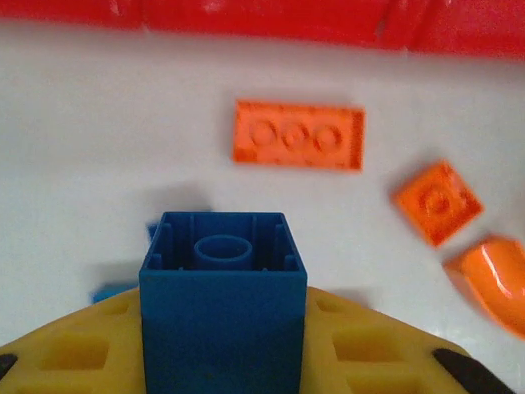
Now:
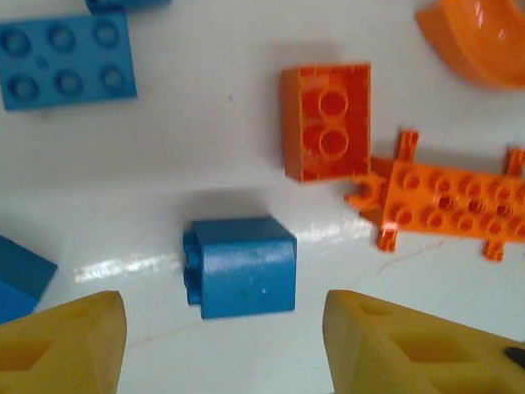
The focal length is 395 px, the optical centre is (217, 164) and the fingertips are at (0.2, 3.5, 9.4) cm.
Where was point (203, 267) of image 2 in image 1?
out of view
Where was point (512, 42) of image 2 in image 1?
out of view
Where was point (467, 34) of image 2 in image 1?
[485, 291]
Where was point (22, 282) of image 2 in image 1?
out of view
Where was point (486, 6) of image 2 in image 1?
[504, 268]
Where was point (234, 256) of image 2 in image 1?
out of view
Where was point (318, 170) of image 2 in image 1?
out of view
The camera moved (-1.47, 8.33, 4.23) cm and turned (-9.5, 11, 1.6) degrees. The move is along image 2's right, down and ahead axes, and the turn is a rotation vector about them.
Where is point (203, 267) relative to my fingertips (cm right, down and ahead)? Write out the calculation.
Match in image 1: out of view, so can't triangulate
Depth ≈ 15.0 cm
Right of the camera = (x − centre x) × depth / focal length = (203 − 217) × 15.0 / 395 = -0.5 cm
Down from the camera = (y − centre y) × depth / focal length = (267 − 164) × 15.0 / 395 = 3.9 cm
Offset = (right, down, depth) − fingertips = (-0.5, 3.9, 15.0) − (0.2, 3.5, 9.4) = (-0.7, 0.4, 5.6) cm
Would closing now pinch that exact spot? no
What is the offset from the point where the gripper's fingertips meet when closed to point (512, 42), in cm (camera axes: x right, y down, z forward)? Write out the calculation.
Match in image 1: out of view, so can't triangulate
Depth ≈ 18.0 cm
Right of the camera ≈ 13.6 cm
Down from the camera ≈ -5.6 cm
Offset = (right, down, depth) − fingertips = (13.6, -5.6, 18.0) − (0.2, 3.5, 9.4) = (13.4, -9.1, 8.6) cm
Would closing now pinch that exact spot? no
